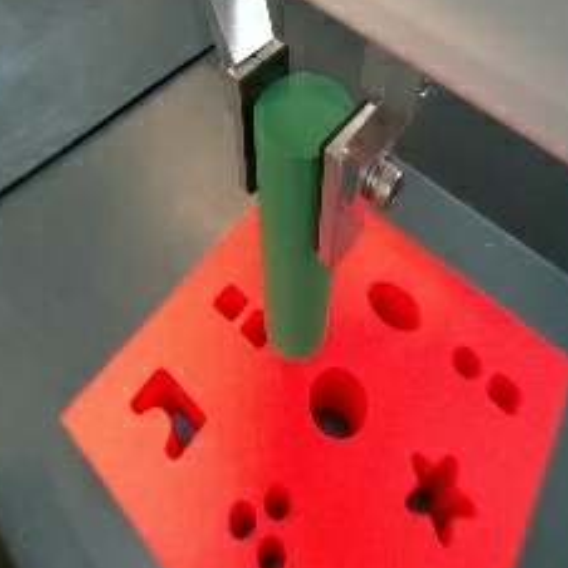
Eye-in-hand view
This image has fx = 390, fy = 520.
Tell me if the surface at (508, 292) is farther away than the surface at (506, 423). Return JSON. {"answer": true}
In terms of distance from the camera, by what margin does the surface at (124, 566) exceed the surface at (529, 101) (cm)? Roughly is fine. Return JSON. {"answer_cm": 17}
What's the depth of the surface at (295, 370) in this frame (cm)? Roughly is fine. Return JSON. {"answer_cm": 24}
How far does the surface at (343, 172) lie from the point of view of this shot (cm)? Roughly is fine. Return JSON. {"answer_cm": 11}
Quick one: depth of the surface at (267, 358) (cm)? Roughly is fine. Return JSON. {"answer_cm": 25}
How much distance lies between the surface at (506, 423) and the surface at (529, 101), point to point (cm)? Roughly is fine. Return JSON. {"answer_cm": 21}
In three-dimensional space, how far apart are the surface at (295, 370) and the surface at (267, 358) (cm)? Roughly is fine. Return JSON. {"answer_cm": 2}
